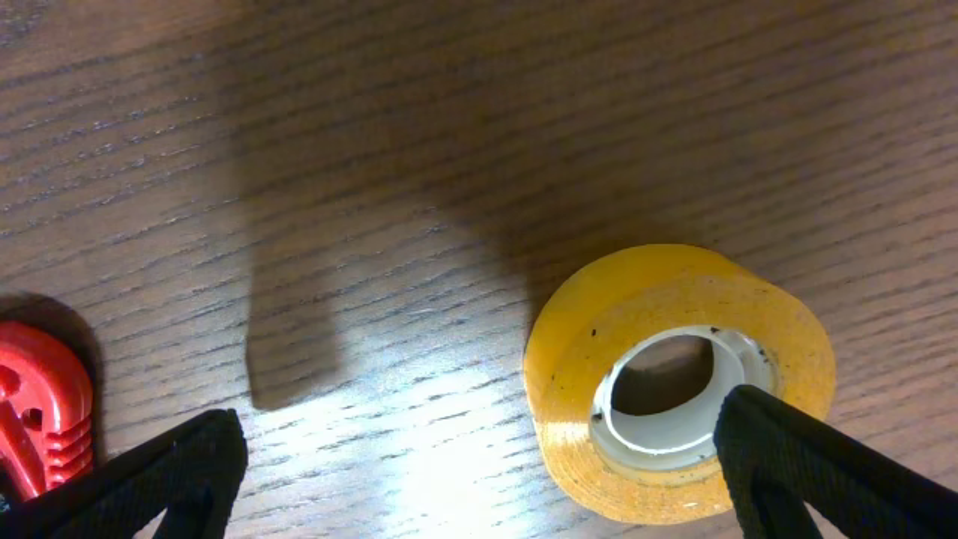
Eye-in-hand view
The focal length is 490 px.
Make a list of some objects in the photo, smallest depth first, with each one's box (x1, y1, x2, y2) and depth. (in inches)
1. red plastic object: [0, 322, 93, 500], 3.7 in
2. yellow tape roll: [524, 246, 835, 524], 3.8 in

